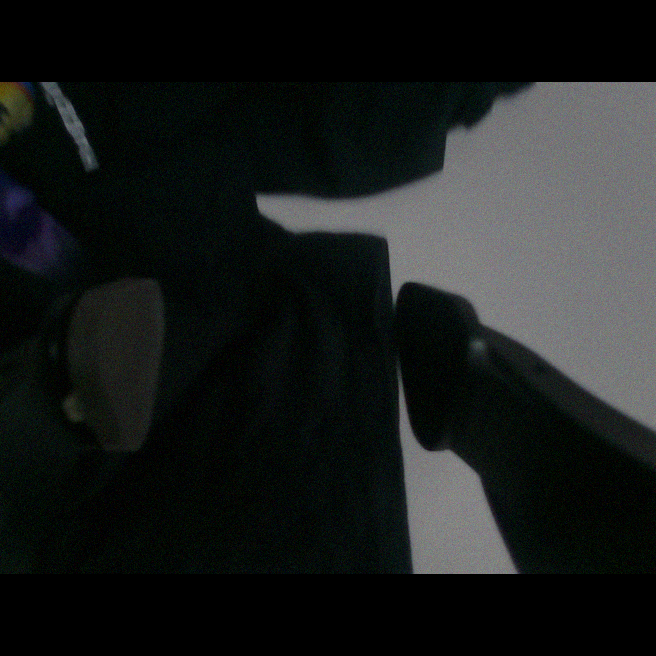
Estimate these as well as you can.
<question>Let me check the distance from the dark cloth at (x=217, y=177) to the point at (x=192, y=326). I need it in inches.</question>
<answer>3.3</answer>
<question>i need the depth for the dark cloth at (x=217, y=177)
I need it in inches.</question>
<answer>8.5</answer>
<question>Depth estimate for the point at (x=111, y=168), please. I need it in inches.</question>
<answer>8.2</answer>
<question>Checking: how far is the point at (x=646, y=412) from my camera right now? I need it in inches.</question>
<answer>9.9</answer>
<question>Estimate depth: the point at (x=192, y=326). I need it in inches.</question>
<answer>7.7</answer>
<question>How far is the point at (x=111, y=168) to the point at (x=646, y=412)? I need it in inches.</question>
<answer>13.1</answer>
